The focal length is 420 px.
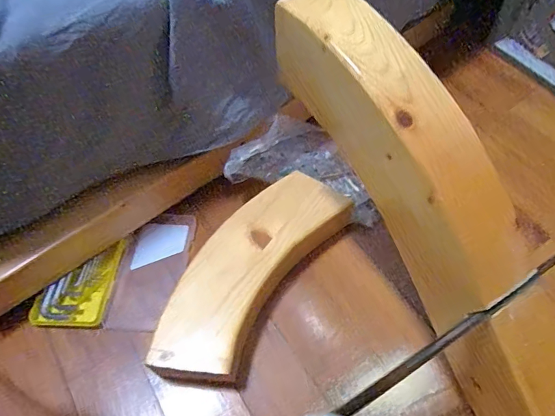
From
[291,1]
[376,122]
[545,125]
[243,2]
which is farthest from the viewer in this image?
[545,125]

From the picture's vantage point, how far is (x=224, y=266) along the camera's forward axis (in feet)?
1.890

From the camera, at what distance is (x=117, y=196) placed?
60.8 centimetres

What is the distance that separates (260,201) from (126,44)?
27.3 cm

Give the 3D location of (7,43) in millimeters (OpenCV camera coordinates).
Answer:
(-262, -161, 426)

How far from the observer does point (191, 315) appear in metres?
0.544

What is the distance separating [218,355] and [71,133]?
325 millimetres

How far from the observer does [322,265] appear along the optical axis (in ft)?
2.121

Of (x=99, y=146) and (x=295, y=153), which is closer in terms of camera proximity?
(x=99, y=146)

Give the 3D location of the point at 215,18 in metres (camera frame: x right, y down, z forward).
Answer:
(-0.074, -0.226, 0.508)

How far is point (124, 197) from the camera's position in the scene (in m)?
0.612

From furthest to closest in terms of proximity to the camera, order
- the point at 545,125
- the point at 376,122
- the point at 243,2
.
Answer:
the point at 545,125 > the point at 376,122 > the point at 243,2

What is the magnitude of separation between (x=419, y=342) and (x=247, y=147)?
36.6 cm

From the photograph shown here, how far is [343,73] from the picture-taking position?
0.621 meters

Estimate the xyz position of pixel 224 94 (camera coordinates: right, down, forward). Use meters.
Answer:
(-0.072, -0.155, 0.580)

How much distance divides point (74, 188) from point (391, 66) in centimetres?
43.4

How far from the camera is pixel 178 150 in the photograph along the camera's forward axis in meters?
0.615

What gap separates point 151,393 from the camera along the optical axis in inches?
22.83

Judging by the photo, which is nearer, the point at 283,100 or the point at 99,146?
the point at 99,146

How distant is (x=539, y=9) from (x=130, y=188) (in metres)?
0.823

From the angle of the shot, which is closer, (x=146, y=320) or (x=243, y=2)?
(x=243, y=2)

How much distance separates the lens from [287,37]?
21.86 inches

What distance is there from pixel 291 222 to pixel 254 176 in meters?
0.103
